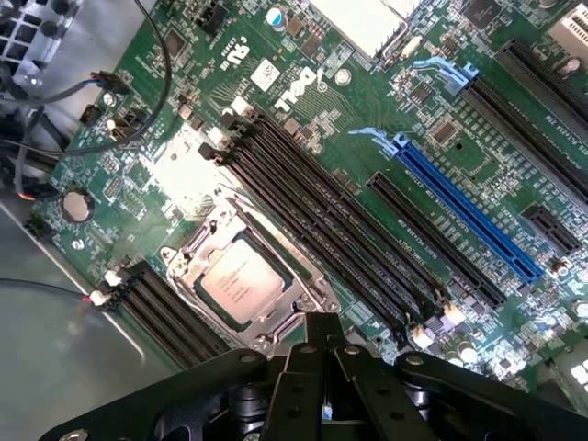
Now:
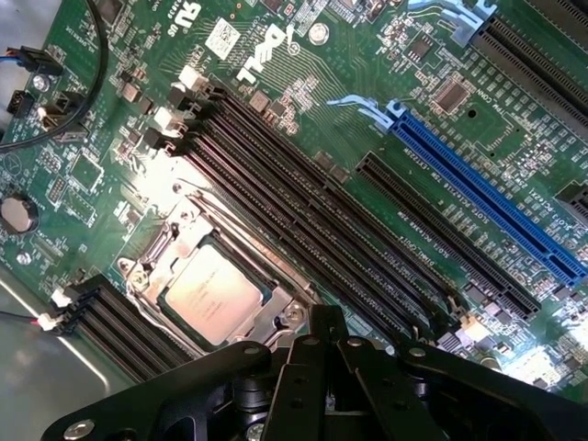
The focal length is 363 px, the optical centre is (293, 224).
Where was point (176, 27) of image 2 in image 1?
[228, 63]
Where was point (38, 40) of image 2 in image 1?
[109, 64]
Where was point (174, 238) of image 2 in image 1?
[212, 233]
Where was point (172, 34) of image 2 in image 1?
[224, 68]
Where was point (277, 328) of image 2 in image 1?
[294, 311]
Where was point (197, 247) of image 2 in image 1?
[231, 241]
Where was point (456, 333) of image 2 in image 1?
[440, 319]
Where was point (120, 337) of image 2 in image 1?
[158, 315]
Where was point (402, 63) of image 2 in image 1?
[407, 104]
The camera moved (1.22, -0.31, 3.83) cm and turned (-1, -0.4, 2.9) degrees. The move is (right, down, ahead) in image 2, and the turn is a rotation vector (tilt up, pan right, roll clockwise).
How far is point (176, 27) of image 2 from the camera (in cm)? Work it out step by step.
Same point in image 1: (228, 63)
Lens distortion: small
Corrected for the turn = (228, 63) rotated by (1, 0.4, -2.9) degrees = (222, 59)
Parallax in x = 222 − 176 = 46 px
Pixels from centre = 222 − 293 = -71 px
Depth = (focal length × move right − pixels from centre × move ahead) ÷ parallax = (363 × 1.22 − (-71) × 3.83) ÷ 46 = (442.86 − (-271.93)) ÷ 46 = 714.79 ÷ 46 = 15.5 cm
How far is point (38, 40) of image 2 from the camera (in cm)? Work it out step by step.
Same point in image 1: (109, 64)
Lens distortion: small
Corrected for the turn = (109, 64) rotated by (1, 0.4, -2.9) degrees = (103, 66)
Parallax in x = 103 − 38 = 65 px
Pixels from centre = 103 − 293 = -190 px
Depth = (focal length × move right − pixels from centre × move ahead) ÷ parallax = (363 × 1.22 − (-190) × 3.83) ÷ 65 = (442.86 − (-727.7)) ÷ 65 = 1170.56 ÷ 65 = 18.0 cm
